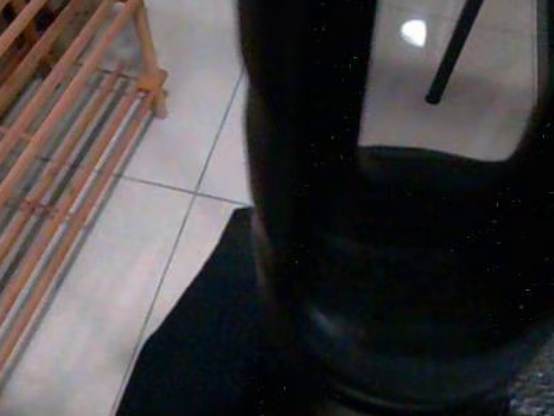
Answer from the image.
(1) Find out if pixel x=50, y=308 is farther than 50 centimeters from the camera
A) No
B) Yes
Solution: B
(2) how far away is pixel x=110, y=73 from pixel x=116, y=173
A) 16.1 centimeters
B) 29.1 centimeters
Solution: A
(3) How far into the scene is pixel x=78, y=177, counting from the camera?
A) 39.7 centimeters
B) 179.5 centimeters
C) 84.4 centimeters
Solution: C
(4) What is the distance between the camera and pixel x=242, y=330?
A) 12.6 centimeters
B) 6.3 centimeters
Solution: B
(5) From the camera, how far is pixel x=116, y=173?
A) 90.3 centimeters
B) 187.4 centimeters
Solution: A
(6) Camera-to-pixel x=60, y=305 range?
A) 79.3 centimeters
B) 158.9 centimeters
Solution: A
